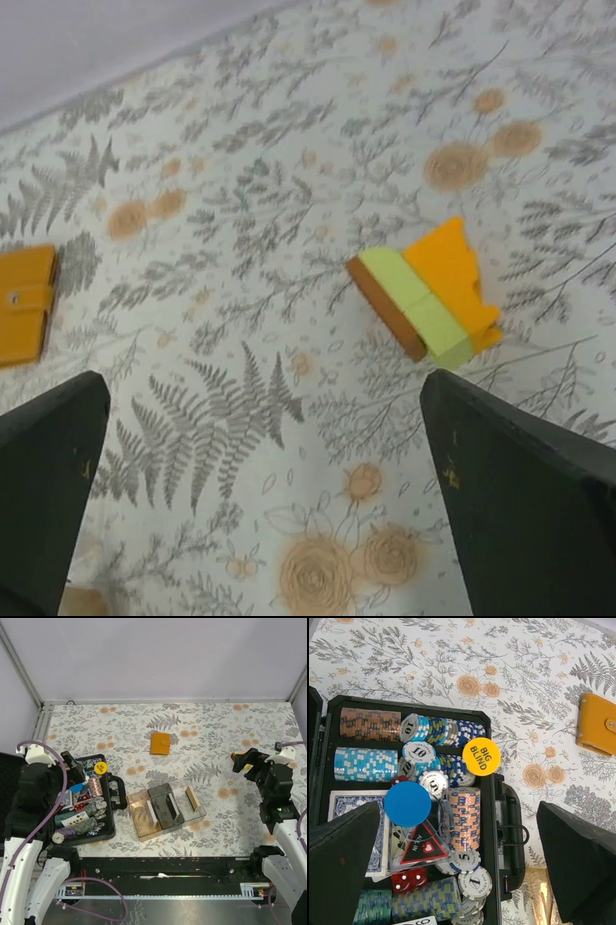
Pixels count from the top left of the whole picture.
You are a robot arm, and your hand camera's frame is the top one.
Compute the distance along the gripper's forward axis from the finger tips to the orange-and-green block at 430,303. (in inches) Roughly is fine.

4 in

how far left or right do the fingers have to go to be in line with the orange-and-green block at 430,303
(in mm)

88 mm right

